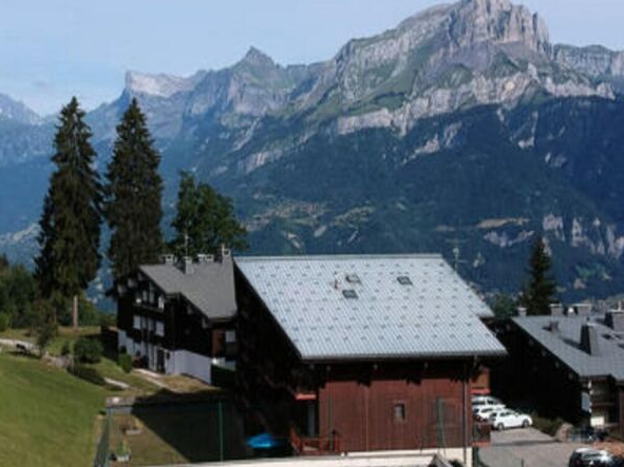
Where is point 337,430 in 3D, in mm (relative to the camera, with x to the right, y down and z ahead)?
(1015, 8055, 44694)

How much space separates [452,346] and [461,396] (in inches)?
97.5

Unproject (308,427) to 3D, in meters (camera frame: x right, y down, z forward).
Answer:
(-0.15, 8.17, 46.02)

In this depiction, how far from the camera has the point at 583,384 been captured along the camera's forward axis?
243ft

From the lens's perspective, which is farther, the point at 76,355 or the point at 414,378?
the point at 76,355

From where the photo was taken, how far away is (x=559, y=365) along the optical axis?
251 feet

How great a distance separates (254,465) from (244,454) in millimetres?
13024

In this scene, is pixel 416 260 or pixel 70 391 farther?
pixel 70 391

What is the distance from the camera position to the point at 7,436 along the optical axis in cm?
4773

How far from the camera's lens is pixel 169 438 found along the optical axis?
195ft

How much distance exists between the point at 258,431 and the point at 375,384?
12129 millimetres

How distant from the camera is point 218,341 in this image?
79.3 metres

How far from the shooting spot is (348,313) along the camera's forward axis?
46735mm

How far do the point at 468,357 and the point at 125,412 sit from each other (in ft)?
91.3

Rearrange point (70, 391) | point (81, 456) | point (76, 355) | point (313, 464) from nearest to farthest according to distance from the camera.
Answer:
point (313, 464)
point (81, 456)
point (70, 391)
point (76, 355)

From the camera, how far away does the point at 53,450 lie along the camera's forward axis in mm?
50157

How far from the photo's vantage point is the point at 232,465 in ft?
140

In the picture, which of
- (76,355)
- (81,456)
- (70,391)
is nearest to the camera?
(81,456)

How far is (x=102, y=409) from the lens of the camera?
66.0m

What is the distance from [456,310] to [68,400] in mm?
26490

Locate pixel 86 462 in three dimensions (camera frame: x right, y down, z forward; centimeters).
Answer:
(-1065, 1079, 5100)

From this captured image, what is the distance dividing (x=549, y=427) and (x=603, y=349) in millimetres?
7674

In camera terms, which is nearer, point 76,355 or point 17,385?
point 17,385
